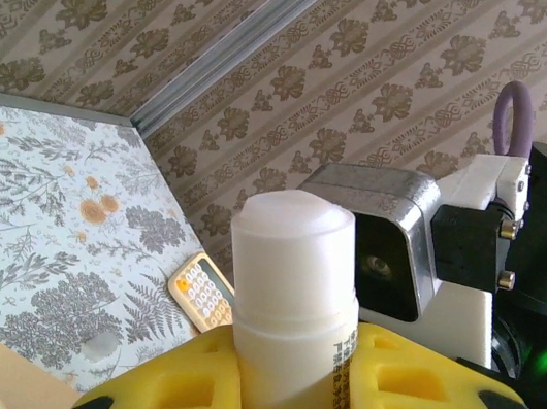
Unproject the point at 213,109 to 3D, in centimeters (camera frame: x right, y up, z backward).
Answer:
(-12.0, 19.0, -80.8)

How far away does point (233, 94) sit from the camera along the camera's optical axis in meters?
0.791

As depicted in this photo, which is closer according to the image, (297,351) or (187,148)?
(297,351)

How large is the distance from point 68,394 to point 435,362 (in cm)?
43.8

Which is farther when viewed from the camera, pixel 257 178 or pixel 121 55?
pixel 257 178

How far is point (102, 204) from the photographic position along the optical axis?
59.8 centimetres

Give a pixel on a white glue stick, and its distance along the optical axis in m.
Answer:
(294, 294), 0.069 m

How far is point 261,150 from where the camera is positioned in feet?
2.557

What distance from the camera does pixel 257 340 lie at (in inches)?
2.84

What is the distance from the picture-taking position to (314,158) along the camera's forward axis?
0.746m

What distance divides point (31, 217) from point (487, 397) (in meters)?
0.531

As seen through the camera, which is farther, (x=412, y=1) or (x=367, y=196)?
(x=412, y=1)

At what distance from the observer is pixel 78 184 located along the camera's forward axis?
57.8cm

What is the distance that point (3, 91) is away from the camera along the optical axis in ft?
1.909

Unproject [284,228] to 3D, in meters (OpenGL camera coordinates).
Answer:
(0.002, -0.004, -0.068)

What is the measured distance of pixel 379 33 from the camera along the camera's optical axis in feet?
2.277

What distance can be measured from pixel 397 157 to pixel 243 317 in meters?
0.672

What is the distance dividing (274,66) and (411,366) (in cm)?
74.8
